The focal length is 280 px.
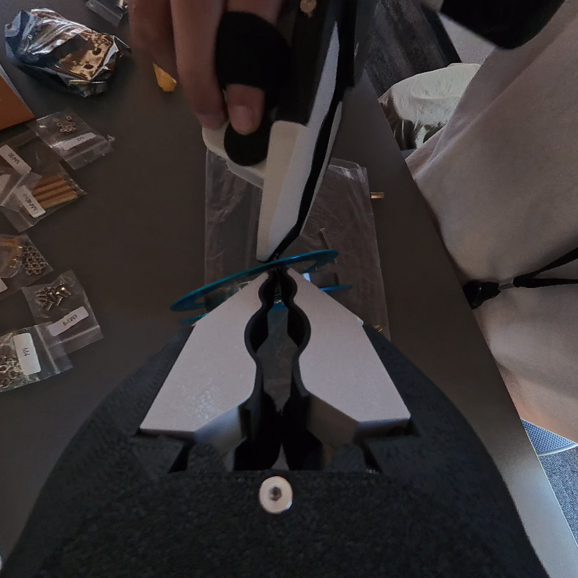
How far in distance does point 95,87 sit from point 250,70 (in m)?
0.24

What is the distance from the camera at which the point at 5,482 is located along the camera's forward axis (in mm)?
186

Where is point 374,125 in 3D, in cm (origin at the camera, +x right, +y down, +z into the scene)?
(10.0, -19.1, 34.3)

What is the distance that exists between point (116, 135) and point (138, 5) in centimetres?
18.6

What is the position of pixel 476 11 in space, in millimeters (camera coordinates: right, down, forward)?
(88, -131, 142)

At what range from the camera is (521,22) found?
0.435ft

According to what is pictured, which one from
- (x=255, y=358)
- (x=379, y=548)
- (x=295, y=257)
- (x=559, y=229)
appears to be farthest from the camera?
(x=559, y=229)

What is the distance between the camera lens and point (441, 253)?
31.6cm

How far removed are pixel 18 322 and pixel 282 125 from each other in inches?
9.73

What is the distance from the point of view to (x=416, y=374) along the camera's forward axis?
0.257 ft

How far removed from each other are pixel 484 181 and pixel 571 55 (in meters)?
0.09

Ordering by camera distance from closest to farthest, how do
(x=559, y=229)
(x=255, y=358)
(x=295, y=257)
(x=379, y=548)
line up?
(x=379, y=548), (x=255, y=358), (x=295, y=257), (x=559, y=229)

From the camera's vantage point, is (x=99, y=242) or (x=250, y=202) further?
(x=250, y=202)

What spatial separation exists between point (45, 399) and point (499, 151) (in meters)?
0.42

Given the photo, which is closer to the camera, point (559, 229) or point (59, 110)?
point (559, 229)

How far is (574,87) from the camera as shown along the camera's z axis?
0.21 metres

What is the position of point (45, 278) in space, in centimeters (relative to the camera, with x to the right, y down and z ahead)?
(-20.0, -0.7, 22.7)

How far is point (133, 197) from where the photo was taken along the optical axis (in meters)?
0.26

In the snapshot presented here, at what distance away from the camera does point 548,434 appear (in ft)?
1.33

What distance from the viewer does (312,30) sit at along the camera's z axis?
109mm

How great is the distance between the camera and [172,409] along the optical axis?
6.6cm

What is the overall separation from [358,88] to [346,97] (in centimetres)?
2.7
